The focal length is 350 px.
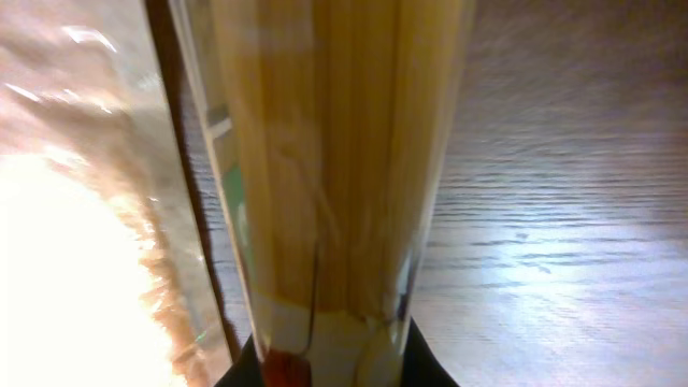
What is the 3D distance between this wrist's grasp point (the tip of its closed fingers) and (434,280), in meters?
0.06

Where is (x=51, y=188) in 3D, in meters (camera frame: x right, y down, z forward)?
(-0.089, -0.002, 0.105)

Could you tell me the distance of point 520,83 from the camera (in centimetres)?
10.3

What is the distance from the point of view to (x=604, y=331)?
0.500ft

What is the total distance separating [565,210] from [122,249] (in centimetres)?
15.5

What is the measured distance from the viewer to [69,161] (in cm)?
10.1

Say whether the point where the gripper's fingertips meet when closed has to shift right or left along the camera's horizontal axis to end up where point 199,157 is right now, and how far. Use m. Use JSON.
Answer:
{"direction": "left", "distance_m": 0.043}

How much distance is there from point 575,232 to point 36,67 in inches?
6.90

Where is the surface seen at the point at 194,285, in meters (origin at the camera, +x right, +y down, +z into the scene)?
(-0.056, 0.034, 0.128)

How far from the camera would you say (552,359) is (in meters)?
0.16

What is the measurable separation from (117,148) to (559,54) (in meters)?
0.13

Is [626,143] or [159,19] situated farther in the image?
[626,143]

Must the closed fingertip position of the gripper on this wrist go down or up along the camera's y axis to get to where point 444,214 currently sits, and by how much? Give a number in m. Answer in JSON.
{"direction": "up", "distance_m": 0.026}

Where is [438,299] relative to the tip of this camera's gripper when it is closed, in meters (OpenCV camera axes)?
(0.039, 0.010, 0.049)

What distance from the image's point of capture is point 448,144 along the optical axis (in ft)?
0.37

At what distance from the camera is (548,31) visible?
9.7cm

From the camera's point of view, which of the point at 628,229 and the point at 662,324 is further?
the point at 662,324

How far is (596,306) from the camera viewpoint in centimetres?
14.5

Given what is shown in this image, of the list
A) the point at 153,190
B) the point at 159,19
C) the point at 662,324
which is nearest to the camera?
the point at 159,19

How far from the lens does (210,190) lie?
11.0 centimetres

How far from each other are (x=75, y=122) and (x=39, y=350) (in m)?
0.11

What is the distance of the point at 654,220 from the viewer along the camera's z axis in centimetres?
12.5

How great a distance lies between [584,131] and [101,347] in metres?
0.20

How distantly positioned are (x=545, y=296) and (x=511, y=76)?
9.3 cm

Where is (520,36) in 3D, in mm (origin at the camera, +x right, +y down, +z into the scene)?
(49, -44, 97)

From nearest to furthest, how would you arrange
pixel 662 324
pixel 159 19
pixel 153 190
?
1. pixel 159 19
2. pixel 153 190
3. pixel 662 324

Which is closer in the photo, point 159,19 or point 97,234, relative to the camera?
point 159,19
